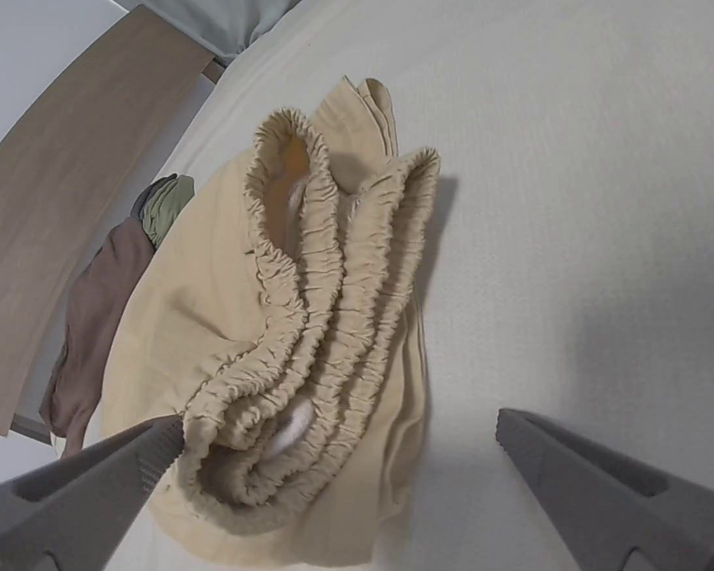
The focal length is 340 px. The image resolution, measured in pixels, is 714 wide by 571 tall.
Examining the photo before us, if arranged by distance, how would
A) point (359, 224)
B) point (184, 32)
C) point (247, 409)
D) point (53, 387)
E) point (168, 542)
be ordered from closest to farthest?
1. point (247, 409)
2. point (359, 224)
3. point (168, 542)
4. point (53, 387)
5. point (184, 32)

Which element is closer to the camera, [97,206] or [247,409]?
[247,409]

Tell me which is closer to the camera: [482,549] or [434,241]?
[482,549]

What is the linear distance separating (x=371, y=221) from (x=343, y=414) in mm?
65

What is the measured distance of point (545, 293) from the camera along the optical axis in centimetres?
9.1

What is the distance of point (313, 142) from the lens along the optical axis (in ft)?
0.40

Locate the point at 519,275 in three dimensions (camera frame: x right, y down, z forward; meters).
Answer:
(0.050, -0.002, 0.098)

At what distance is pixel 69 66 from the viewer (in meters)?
0.74

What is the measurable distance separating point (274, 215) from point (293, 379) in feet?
0.21

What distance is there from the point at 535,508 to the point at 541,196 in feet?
0.30

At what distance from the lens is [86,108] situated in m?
0.79

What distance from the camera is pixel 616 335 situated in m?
0.07

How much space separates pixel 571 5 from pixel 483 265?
14.8 cm

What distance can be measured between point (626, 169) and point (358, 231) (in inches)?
3.56

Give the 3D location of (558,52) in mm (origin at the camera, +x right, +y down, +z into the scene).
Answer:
(91, -100, 115)

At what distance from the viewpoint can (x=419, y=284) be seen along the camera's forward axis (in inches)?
4.87

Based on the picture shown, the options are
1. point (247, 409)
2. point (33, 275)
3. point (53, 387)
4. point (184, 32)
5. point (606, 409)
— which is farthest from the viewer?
point (184, 32)

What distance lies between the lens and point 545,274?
93 mm

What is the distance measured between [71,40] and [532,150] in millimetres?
1504

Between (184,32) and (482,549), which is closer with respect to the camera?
(482,549)

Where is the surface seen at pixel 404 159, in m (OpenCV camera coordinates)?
(0.017, -0.045, 0.115)

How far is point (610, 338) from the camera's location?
74 mm

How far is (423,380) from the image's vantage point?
106mm
